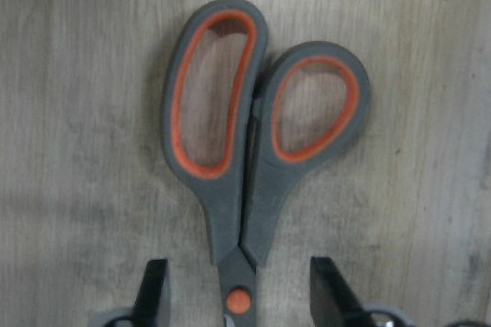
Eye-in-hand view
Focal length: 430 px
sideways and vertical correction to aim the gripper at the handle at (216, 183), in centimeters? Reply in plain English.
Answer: The offset is 0.8 cm to the left and 3.4 cm up.
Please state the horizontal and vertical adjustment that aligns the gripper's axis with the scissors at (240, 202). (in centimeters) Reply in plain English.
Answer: I'd say 0.1 cm to the right and 2.6 cm up.
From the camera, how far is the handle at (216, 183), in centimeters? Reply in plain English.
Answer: 17.0 cm, roughly.
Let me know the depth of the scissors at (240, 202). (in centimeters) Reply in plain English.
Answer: I'd say 17.3 cm.
